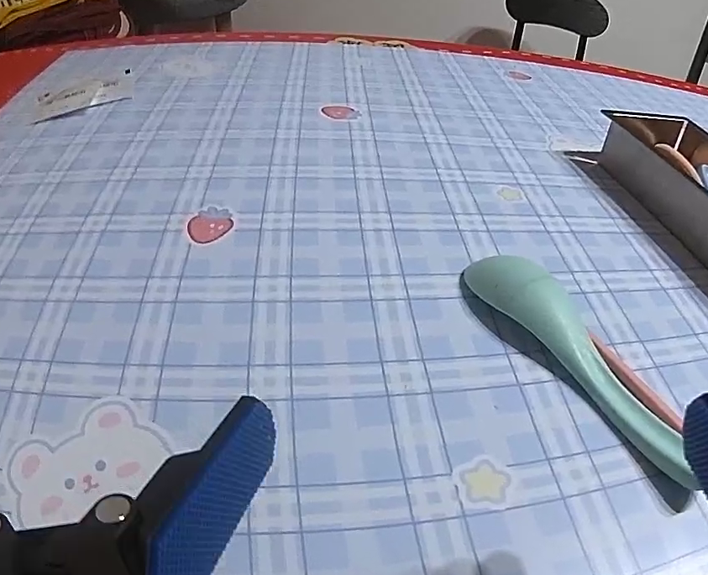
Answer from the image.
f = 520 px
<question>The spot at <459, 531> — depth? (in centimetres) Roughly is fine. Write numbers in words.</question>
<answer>Fifteen centimetres.</answer>
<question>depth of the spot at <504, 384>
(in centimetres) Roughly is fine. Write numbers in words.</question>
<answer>Nineteen centimetres.</answer>
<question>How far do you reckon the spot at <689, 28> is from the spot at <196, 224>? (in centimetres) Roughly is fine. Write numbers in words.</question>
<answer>One hundred sixty-one centimetres.</answer>
